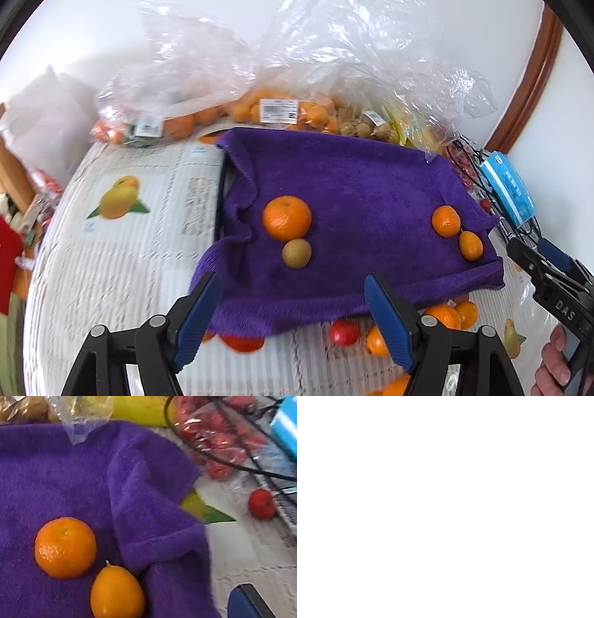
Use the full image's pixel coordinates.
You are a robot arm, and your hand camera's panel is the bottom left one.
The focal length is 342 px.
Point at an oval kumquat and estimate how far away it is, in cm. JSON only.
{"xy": [117, 597], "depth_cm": 18.8}
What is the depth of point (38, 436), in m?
0.30
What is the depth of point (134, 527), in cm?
22.9
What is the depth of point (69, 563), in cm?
21.0
